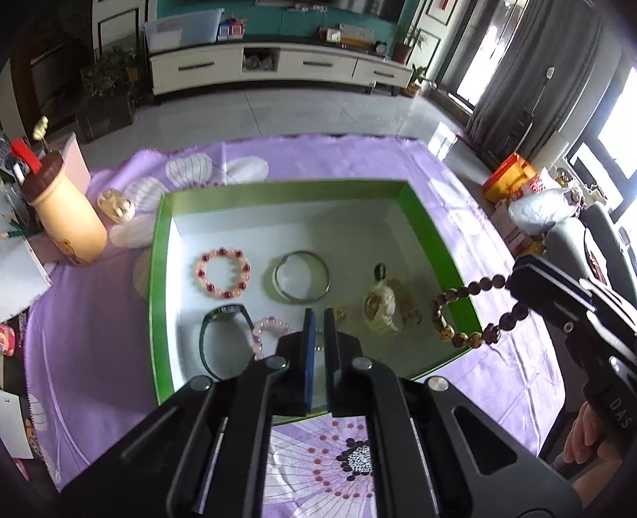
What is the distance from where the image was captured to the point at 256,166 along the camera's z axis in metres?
0.344

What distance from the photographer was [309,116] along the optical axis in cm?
132.5

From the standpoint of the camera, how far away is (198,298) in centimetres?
22.4

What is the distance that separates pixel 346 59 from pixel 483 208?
1.403m

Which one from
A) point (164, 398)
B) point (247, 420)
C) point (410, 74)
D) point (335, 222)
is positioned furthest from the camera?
point (410, 74)

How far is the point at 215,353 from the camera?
0.200 metres

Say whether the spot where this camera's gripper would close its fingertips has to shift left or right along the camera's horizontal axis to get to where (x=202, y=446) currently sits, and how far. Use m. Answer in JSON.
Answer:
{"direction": "left", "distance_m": 0.032}

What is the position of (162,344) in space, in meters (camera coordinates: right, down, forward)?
(-0.118, 0.070, 0.148)

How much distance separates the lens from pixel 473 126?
5.574ft

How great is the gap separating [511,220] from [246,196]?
1304mm

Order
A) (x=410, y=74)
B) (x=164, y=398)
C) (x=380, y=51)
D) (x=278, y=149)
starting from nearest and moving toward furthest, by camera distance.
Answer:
1. (x=164, y=398)
2. (x=278, y=149)
3. (x=380, y=51)
4. (x=410, y=74)

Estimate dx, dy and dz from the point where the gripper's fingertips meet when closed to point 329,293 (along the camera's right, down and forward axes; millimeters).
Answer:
(12, 8, 128)

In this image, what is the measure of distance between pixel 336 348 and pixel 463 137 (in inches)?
92.09

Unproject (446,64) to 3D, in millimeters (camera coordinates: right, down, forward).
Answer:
(1402, -2057, 1802)

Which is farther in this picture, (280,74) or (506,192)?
(280,74)

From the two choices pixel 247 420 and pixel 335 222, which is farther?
pixel 335 222

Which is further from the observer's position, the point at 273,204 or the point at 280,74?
the point at 280,74

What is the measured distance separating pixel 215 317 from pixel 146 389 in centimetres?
10.9

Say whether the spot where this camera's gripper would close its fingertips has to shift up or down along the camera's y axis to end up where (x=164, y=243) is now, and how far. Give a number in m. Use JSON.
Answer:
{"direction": "up", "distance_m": 0.044}

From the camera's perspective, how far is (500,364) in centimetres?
24.9

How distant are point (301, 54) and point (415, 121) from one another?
1033mm

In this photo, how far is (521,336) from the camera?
27.9cm

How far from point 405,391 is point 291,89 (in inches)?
75.46

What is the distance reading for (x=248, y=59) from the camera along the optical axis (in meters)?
1.210

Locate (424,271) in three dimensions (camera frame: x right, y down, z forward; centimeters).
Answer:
(12.4, 2.2, 27.0)

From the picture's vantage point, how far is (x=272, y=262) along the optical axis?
0.866 feet

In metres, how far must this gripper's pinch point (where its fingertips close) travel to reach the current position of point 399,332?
0.125
